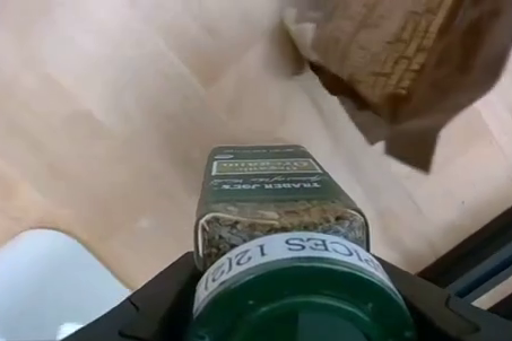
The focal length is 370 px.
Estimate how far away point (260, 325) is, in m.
0.067
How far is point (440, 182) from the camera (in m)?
0.190
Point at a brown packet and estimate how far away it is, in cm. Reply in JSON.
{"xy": [407, 57], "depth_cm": 7.0}
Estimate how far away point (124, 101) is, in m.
0.165
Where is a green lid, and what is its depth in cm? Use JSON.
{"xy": [301, 338], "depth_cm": 6.8}
